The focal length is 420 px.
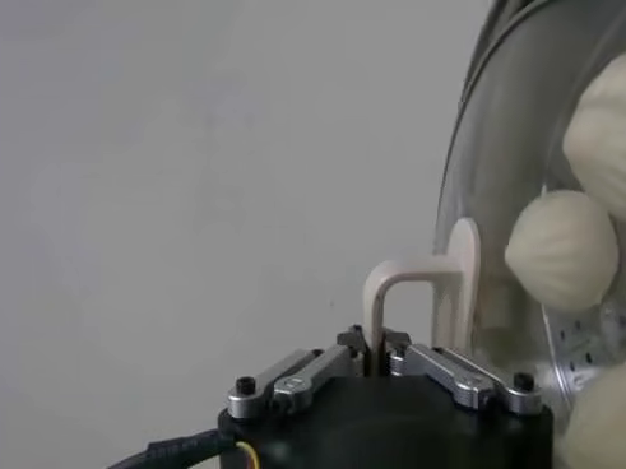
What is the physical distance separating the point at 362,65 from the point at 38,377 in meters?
0.57

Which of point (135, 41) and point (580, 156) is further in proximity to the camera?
point (135, 41)

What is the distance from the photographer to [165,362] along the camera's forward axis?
0.57m

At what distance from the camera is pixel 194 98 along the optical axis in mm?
503

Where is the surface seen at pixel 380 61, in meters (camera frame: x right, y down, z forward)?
(0.078, -0.197, 0.478)

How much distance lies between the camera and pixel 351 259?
0.53m

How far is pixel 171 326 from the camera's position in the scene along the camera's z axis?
0.56 meters

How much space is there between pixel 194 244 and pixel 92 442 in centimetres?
31.6

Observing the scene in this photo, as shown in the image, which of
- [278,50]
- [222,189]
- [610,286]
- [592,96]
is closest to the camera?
[592,96]

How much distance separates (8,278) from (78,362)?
0.14 m

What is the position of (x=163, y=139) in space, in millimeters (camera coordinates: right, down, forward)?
(-176, -112, 516)

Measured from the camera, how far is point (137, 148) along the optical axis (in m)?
0.52

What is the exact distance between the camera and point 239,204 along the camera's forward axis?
20.66 inches

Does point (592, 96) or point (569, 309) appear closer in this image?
point (592, 96)

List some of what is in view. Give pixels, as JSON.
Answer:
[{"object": "glass lid", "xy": [499, 153]}]

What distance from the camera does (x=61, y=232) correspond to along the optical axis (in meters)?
0.54

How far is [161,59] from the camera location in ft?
1.64

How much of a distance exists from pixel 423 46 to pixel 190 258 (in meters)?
0.38
